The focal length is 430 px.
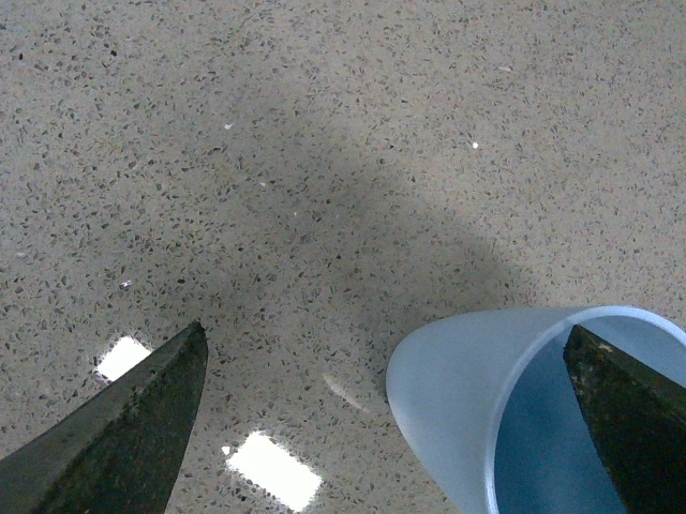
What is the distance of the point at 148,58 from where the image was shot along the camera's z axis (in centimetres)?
18.5

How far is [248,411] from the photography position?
0.600 feet

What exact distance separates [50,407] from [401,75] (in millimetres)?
216

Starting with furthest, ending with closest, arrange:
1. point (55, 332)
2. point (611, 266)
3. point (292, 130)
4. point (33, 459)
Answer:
point (611, 266), point (292, 130), point (55, 332), point (33, 459)

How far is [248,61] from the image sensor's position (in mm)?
197

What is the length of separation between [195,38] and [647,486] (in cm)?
21.9

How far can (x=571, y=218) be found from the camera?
23.8 centimetres

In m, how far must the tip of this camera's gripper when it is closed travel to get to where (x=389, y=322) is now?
0.102

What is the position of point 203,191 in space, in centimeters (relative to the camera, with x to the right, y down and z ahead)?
(-6.0, -3.2, 18.5)

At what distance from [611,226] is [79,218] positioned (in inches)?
10.73

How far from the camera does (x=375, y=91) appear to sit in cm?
21.3

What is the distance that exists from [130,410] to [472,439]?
0.077 m

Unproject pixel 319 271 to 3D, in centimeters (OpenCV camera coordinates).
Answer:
(-1.0, 0.3, 19.6)

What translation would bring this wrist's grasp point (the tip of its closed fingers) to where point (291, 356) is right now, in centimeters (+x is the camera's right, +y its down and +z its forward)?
(-3.3, 2.2, 8.7)

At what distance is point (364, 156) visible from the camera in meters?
0.207

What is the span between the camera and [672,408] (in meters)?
0.072

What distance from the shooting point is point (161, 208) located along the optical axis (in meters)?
0.180

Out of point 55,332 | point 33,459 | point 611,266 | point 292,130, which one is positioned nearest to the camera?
point 33,459

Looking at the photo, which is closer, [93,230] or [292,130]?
[93,230]

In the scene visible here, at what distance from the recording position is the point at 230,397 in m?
0.181

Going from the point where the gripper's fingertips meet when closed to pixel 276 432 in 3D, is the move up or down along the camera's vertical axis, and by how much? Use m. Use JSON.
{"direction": "down", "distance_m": 0.055}

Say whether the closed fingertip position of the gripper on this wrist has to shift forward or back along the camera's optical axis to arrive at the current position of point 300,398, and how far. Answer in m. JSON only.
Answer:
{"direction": "forward", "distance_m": 0.087}

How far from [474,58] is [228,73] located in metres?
0.132

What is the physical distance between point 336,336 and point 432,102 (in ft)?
0.426

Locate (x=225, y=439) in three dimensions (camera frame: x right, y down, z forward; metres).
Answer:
(-0.049, 0.074, 0.180)

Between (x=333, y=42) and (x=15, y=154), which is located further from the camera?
(x=333, y=42)

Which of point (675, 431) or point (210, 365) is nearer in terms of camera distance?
point (675, 431)
